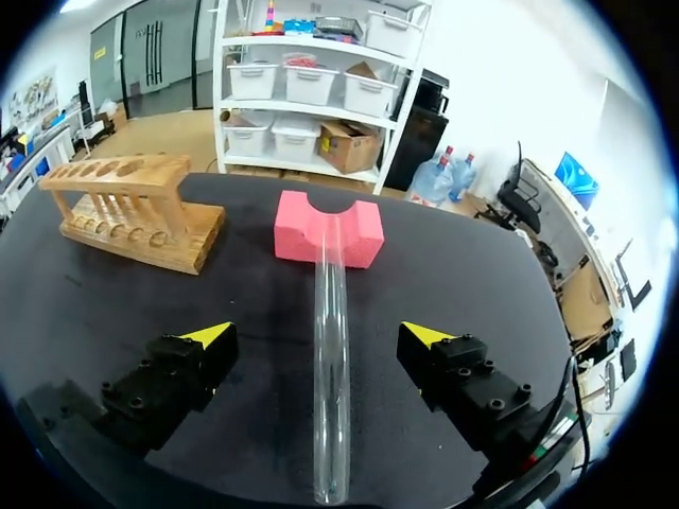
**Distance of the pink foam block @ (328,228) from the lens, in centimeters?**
Approximately 17.8 cm.

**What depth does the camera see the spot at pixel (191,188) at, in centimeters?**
Approximately 22.1 cm.

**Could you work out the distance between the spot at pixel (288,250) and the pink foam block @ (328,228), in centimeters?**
Approximately 3.6 cm.

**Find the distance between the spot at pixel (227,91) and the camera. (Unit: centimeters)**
Approximately 118.7 cm.

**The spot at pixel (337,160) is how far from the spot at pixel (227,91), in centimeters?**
Approximately 95.5 cm.

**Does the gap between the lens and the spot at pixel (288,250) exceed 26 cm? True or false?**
False.

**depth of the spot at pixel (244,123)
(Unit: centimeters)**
Approximately 125.6 cm.

